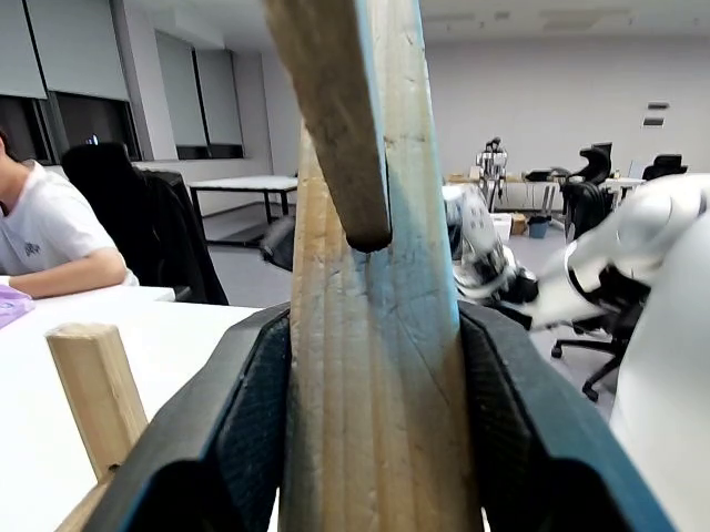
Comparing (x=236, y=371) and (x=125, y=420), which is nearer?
(x=236, y=371)

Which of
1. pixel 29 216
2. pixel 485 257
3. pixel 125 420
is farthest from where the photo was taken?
pixel 29 216

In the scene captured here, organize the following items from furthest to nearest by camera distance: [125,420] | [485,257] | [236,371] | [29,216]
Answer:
[29,216], [485,257], [125,420], [236,371]

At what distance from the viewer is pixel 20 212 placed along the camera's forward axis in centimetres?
83.8

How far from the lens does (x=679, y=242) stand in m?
0.263

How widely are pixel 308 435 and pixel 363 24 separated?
2.90 inches

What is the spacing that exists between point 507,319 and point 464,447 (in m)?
0.030

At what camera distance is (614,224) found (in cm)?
30.9

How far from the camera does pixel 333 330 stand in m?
0.077

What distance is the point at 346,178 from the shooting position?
64 mm

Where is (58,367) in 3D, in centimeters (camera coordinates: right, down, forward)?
(-17.8, 4.7, 19.5)

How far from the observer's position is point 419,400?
0.070 meters

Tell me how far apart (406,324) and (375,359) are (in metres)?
0.010

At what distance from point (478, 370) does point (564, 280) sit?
0.350 meters

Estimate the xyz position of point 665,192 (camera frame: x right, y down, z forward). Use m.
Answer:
(0.251, -0.079, 0.280)

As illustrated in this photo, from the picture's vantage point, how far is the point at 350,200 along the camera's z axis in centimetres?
7.0

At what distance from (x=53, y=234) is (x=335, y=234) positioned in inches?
43.01

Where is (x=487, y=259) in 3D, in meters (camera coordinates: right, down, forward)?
(0.126, -0.028, 0.345)

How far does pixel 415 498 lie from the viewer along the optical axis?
67 millimetres

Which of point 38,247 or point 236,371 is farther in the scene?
point 38,247

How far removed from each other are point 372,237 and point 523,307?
14.18 inches

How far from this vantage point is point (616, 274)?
31.8 centimetres
